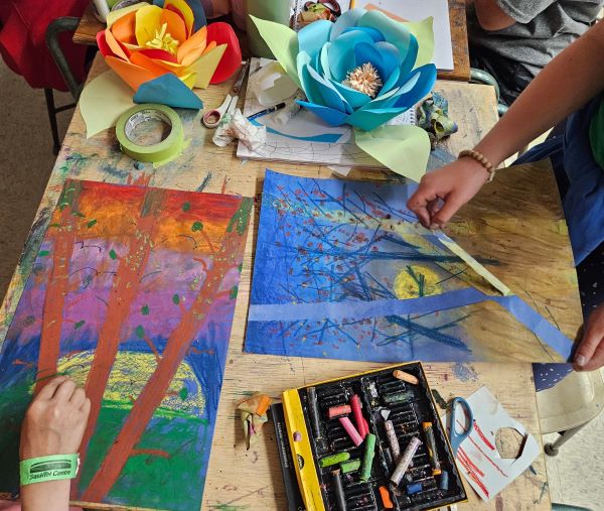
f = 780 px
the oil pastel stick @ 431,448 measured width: 1cm
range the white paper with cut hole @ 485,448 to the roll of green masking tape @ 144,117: 68cm
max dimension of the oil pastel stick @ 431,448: 7cm
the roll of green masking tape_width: 10cm
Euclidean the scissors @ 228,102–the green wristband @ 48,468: 60cm
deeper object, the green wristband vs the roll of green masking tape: the roll of green masking tape
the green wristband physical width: 3cm
